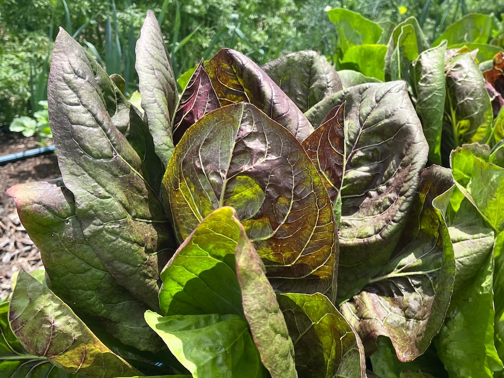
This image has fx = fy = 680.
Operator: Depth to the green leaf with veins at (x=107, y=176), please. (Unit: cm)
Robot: The camera is 45.0 centimeters from the green leaf with veins at (x=107, y=176).
